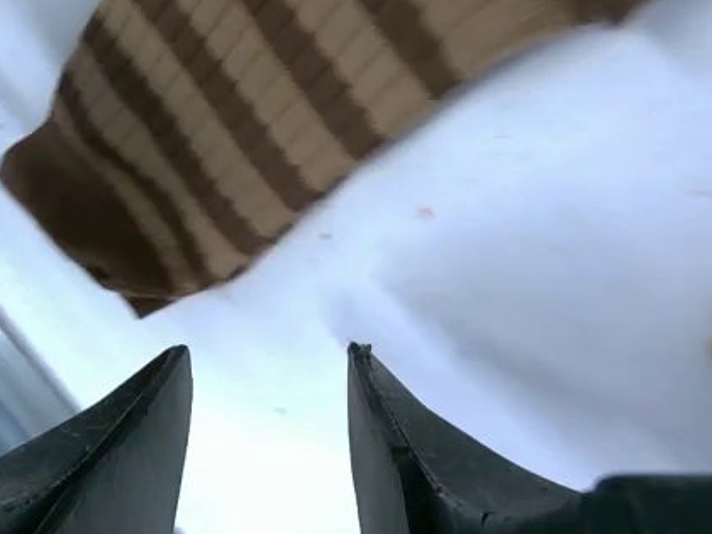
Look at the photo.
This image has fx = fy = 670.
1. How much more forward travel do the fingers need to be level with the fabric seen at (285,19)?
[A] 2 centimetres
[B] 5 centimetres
B
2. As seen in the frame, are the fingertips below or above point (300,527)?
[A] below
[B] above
B
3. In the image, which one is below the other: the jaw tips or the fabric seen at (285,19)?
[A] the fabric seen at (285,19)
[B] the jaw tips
B
